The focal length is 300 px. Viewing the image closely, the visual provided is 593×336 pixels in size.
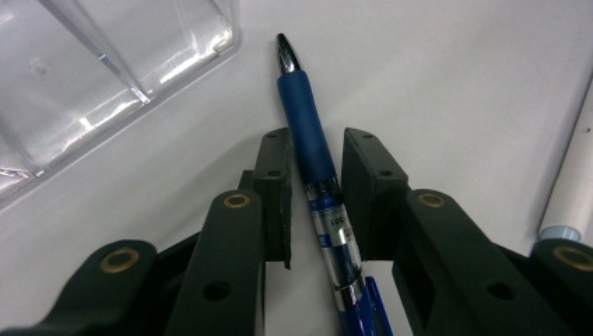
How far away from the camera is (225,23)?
115 mm

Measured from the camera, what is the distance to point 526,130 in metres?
0.127

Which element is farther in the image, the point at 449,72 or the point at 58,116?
the point at 449,72

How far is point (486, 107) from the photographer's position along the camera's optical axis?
0.126 m

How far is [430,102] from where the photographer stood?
0.123m

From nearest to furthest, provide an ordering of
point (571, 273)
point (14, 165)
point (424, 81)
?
point (571, 273) → point (14, 165) → point (424, 81)

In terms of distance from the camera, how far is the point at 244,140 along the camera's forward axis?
11.1cm

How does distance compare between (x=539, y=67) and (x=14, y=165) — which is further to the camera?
(x=539, y=67)

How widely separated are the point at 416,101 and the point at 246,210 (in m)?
0.089

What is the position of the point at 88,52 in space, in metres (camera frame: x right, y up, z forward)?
(-0.074, 0.041, 0.107)

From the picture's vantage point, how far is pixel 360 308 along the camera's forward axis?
0.100m

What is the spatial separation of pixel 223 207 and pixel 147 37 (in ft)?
0.267

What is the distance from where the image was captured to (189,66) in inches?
4.39

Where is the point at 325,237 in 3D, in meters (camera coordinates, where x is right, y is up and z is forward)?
(0.010, -0.023, 0.102)

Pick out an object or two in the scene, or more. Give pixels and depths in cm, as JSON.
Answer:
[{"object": "box", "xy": [90, 84], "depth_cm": 10.6}, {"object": "blue pen", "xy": [308, 132], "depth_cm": 10.4}]

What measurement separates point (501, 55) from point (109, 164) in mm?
162

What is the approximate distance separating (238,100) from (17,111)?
0.074 meters

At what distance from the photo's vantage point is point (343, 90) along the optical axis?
11.8 centimetres
